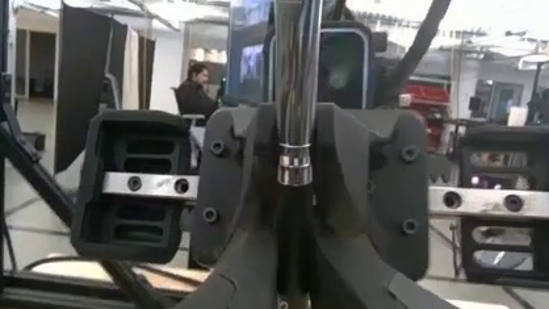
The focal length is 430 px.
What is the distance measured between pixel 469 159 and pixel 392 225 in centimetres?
3.9

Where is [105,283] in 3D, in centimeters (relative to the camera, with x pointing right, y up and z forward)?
(-23.3, -17.7, 57.2)

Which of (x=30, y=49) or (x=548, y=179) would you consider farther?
(x=30, y=49)

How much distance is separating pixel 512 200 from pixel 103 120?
160 mm

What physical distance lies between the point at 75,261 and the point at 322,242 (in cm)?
65.4

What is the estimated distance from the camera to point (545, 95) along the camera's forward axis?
434.3 cm

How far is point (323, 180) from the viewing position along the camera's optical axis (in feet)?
0.338

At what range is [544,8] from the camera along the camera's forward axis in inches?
175.21

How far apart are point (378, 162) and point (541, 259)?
0.064m

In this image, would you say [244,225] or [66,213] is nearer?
[244,225]

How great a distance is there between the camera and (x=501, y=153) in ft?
0.519

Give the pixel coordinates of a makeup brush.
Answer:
[296,79]

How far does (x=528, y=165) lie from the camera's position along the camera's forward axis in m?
0.156

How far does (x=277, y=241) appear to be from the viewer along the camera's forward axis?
96 mm

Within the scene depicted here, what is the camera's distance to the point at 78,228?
164mm

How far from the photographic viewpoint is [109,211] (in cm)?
17.3

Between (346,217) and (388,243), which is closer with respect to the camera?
(346,217)

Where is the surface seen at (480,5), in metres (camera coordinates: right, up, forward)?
(2.094, 1.515, 4.475)
